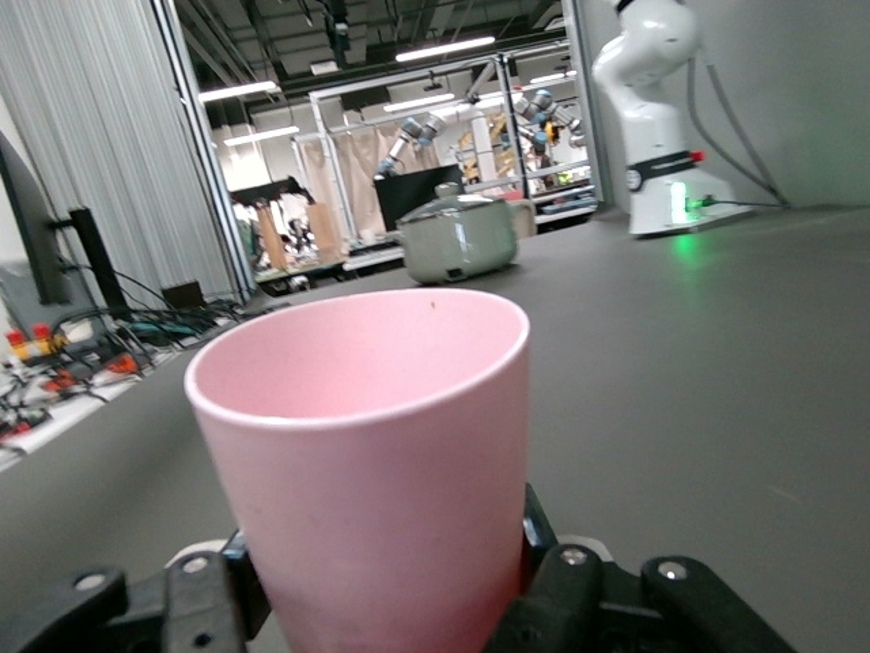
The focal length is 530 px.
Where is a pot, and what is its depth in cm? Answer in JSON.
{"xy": [460, 237], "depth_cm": 102.4}
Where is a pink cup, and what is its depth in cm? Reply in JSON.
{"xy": [363, 418], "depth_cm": 7.6}
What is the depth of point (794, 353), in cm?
35.0
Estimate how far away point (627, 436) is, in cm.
29.5
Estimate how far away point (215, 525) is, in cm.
30.1
